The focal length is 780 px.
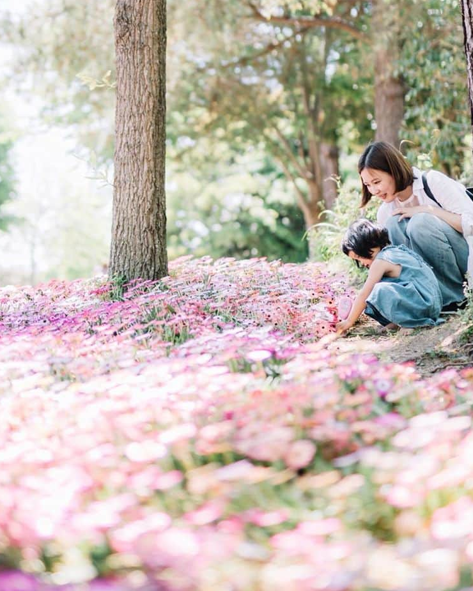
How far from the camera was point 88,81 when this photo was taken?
23.1 ft

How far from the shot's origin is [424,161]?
7916 millimetres

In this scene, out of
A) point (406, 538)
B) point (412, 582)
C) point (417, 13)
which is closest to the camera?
point (412, 582)

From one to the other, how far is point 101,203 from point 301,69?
23033mm

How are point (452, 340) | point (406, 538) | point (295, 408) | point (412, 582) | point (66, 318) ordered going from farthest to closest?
point (66, 318) → point (452, 340) → point (295, 408) → point (406, 538) → point (412, 582)

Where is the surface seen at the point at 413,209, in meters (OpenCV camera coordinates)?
(1.23, -0.60, 5.30)

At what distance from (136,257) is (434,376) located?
11.3ft

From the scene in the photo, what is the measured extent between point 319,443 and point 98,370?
45.4 inches

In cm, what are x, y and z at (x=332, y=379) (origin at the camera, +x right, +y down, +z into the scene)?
(37, 32, 296)

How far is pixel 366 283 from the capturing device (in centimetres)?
491

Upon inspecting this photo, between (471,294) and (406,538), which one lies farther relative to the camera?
(471,294)

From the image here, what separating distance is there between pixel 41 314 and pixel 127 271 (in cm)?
103

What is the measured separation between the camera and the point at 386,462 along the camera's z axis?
208 centimetres

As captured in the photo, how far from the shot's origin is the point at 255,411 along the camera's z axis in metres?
2.54

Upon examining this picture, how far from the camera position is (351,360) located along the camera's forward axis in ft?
10.8

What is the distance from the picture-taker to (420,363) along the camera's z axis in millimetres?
3985

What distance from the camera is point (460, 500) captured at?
1901 mm

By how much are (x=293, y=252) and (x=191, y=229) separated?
3.80 m

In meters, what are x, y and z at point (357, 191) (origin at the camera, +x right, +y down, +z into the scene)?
(1.40, -1.20, 8.86)

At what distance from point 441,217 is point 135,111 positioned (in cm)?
262

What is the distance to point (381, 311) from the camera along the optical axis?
4996 millimetres

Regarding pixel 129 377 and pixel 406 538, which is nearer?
pixel 406 538

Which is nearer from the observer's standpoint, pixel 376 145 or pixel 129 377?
pixel 129 377
